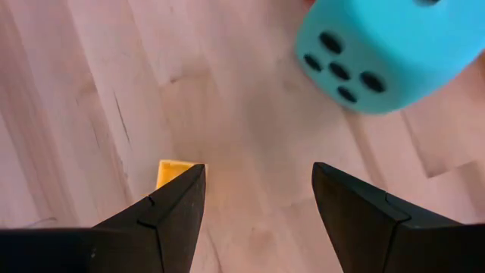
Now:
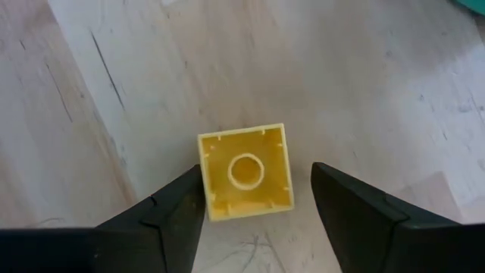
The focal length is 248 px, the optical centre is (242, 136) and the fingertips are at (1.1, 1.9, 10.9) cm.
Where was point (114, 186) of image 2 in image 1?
[119, 189]
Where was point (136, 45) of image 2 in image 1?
[140, 108]
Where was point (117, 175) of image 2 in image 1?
[122, 183]
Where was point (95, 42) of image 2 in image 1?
[118, 105]
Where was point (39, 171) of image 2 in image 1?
[77, 177]
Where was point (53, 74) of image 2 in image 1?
[92, 122]
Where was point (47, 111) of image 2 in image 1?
[86, 143]
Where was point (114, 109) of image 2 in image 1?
[124, 144]
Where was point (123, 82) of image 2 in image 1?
[131, 129]
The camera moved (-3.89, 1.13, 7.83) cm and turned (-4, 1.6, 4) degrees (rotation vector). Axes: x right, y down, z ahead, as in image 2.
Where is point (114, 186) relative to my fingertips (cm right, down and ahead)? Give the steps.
In image 1: (119, 189)
Lens distortion: small
With the camera's turn undone = (119, 189) rotated by (4, -1.6, -4) degrees = (115, 180)
Parallax in y = 180 - 186 = -6 px, too small to triangulate
Depth ≈ 11.2 cm
Right of the camera = (x - centre x) × depth / focal length = (114 - 242) × 11.2 / 248 = -5.8 cm
Down from the camera = (y - centre y) × depth / focal length = (186 - 136) × 11.2 / 248 = 2.3 cm
Offset = (right, down, depth) - fingertips = (-5.8, 2.3, 11.2) - (1.1, 1.9, 10.9) = (-6.9, 0.4, 0.3) cm
Between the fingers? no
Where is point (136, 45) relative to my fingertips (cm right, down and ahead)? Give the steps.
In image 1: (140, 108)
Lens distortion: small
With the camera's turn undone = (140, 108) rotated by (4, -1.6, -4) degrees = (128, 97)
Parallax in y = 97 - 45 = 52 px
Pixels from centre = 97 - 136 = -39 px
Depth = (focal length × move down - pixels from centre × move ahead) / parallax = (248 × 1.13 - (-39) × 7.83) / 52 = (280.24 - (-305.37)) / 52 = 585.61 / 52 = 11.3 cm
Right of the camera = (x - centre x) × depth / focal length = (136 - 242) × 11.3 / 248 = -4.8 cm
Down from the camera = (y - centre y) × depth / focal length = (45 - 136) × 11.3 / 248 = -4.1 cm
Offset = (right, down, depth) - fingertips = (-4.8, -4.1, 11.3) - (1.1, 1.9, 10.9) = (-5.9, -6.0, 0.4) cm
Between the fingers? no
